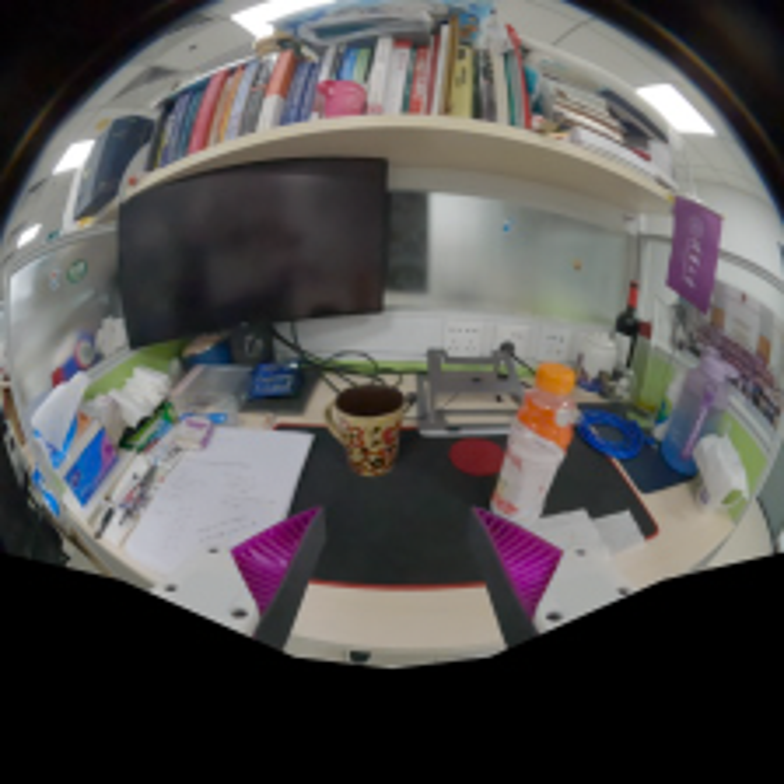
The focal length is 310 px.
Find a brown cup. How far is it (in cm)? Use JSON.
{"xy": [365, 421], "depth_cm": 35.4}
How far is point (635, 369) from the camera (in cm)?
55.8
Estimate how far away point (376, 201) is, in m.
0.495
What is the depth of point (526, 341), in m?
0.667
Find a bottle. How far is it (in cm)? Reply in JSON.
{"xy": [544, 428], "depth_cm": 25.3}
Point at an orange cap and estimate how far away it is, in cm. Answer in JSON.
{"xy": [551, 376], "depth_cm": 24.8}
